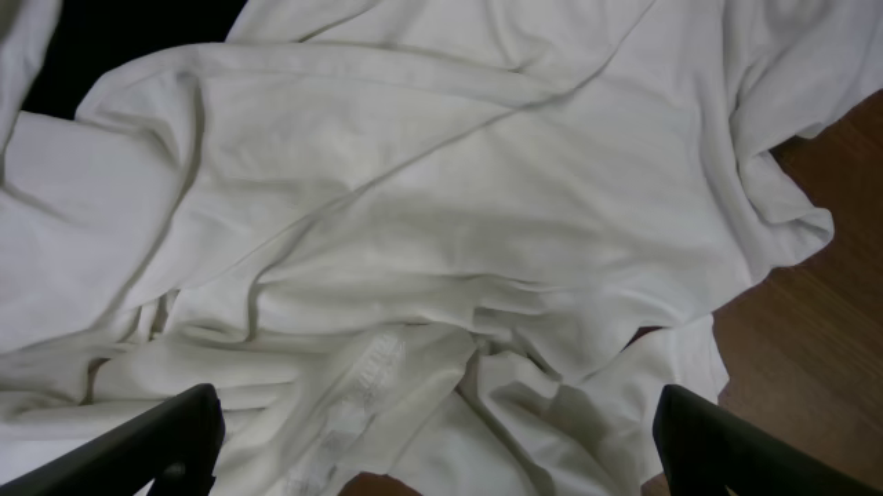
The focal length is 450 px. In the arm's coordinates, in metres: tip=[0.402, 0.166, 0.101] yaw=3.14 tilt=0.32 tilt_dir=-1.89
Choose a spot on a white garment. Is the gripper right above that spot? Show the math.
White garment: pixel (436, 185)
Going straight down, the gripper lands at: (419, 303)
Error right in the picture ≈ 0.009 m
Error up in the picture ≈ 0.046 m
Picture right, in the arm's axes = (cos(yaw), sin(yaw)) = (cos(3.14), sin(3.14)) = (-1.000, 0.002)
Picture up, in the arm's axes = (-sin(yaw), cos(yaw)) = (-0.002, -1.000)
Move = error right × picture right + error up × picture up = 0.009 × (-1.000, 0.002) + 0.046 × (-0.002, -1.000) = (-0.009, -0.046) m
New position = tip + move = (0.402, 0.166) + (-0.009, -0.046) = (0.393, 0.120) m
Length of the move = √((-0.009)² + (-0.046)²) = 0.047 m
Lined up (within 0.02 m)? 0.047 ≥ 0.02, so no
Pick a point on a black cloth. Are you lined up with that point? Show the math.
Black cloth: pixel (112, 32)
Going straight down, the gripper lands at: (419, 303)
Error right in the picture ≈ -0.109 m
Error up in the picture ≈ 0.100 m
Picture right, in the arm's axes = (cos(yaw), sin(yaw)) = (cos(3.14), sin(3.14)) = (-1.000, 0.002)
Picture up, in the arm's axes = (-sin(yaw), cos(yaw)) = (-0.002, -1.000)
Move = error right × picture right + error up × picture up = -0.109 × (-1.000, 0.002) + 0.100 × (-0.002, -1.000) = (0.109, -0.100) m
New position = tip + move = (0.402, 0.166) + (0.109, -0.100) = (0.511, 0.066) m
Length of the move = √(0.109² + (-0.100)²) = 0.148 m
Lined up (within 0.02 m)? 0.148 ≥ 0.02, so no
